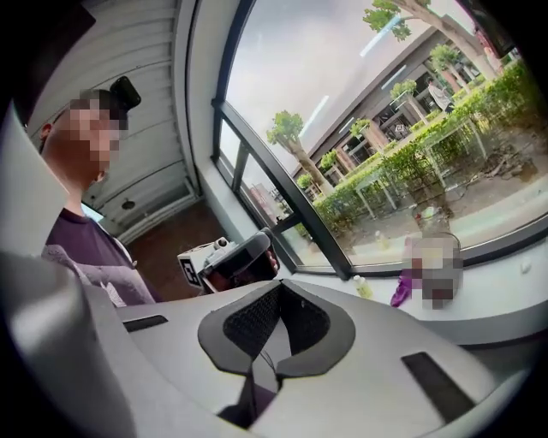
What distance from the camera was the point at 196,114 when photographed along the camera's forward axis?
0.952 metres

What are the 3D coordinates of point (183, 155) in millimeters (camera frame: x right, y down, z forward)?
(-1265, -852, 1400)

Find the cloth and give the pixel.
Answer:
(402, 291)

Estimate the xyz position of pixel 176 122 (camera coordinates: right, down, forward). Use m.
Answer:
(-1.085, -1.030, 0.976)

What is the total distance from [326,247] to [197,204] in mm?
2351

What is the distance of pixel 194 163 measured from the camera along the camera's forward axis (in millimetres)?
1576

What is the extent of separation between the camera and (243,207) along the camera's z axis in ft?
5.284

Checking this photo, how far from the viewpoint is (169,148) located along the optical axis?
49.22 inches

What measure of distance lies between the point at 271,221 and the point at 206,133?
1.327 meters

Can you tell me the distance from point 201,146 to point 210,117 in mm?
405

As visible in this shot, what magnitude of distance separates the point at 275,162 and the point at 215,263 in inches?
34.64

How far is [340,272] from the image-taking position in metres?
0.891

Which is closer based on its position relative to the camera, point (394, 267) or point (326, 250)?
point (394, 267)

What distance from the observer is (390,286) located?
0.555 meters

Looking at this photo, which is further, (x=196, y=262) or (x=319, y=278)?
(x=319, y=278)

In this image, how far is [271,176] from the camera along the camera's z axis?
2.907 feet

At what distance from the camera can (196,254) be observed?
0.595ft

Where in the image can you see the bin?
(436, 265)
